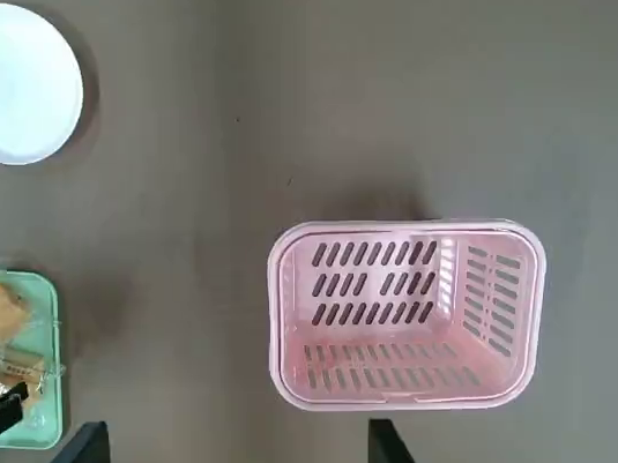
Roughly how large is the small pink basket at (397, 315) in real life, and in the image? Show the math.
Real size: about 27.5 cm
Opposite edges: (271, 317), (540, 314)
Size in the image = sqrt((540 - 271)^2 + (317 - 314)^2) = 269 px
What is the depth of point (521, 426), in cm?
64.1
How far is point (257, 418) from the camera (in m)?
0.646
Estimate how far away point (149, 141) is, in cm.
56.7
